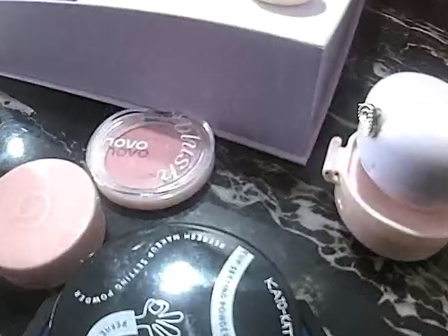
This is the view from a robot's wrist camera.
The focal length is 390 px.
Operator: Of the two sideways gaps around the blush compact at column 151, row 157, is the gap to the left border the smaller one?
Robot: Yes
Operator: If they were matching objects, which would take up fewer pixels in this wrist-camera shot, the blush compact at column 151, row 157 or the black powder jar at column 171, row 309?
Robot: The blush compact
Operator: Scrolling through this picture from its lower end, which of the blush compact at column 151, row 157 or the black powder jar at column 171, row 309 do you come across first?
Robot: The black powder jar
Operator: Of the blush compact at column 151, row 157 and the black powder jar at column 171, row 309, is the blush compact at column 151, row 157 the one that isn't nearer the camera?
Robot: Yes
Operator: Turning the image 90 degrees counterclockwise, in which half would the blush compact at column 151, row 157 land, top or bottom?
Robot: Bottom
